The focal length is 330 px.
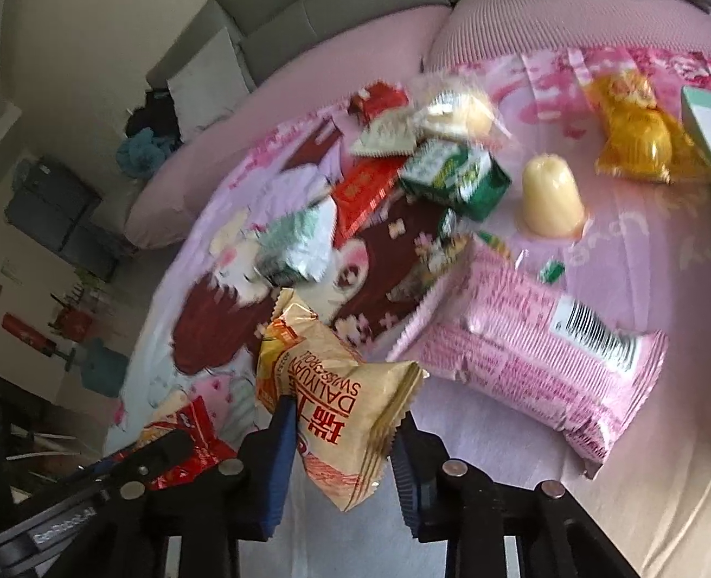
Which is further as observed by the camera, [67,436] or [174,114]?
[67,436]

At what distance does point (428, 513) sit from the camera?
0.206 ft

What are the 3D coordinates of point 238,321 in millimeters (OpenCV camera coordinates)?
(-101, 27, 275)

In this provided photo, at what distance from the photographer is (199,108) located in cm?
108.5

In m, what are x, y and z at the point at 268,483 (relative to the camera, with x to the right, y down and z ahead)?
(-0.021, 0.047, 0.069)

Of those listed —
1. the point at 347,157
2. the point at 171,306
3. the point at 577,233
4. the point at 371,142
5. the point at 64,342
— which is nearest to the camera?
the point at 577,233

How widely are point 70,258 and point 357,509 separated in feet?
13.918

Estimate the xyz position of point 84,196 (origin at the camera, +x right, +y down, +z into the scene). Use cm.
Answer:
(-317.7, -119.2, 289.4)

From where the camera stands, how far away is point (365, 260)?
8.96 inches

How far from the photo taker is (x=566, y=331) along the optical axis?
9.6 centimetres

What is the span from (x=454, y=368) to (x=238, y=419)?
0.170 metres

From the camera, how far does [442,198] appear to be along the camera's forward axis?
200mm

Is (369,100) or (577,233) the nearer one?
(577,233)

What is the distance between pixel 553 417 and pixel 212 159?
895 millimetres

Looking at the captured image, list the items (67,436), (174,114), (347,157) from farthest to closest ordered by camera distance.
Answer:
(67,436)
(174,114)
(347,157)

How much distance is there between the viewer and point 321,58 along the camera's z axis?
69.5 cm

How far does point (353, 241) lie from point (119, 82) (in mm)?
2291

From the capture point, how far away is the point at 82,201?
9.439 ft

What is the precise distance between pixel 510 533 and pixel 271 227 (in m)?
0.268

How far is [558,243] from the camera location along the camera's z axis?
0.153 meters

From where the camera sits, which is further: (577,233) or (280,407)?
(577,233)

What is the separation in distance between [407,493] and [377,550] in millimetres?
84

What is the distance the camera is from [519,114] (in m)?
0.219
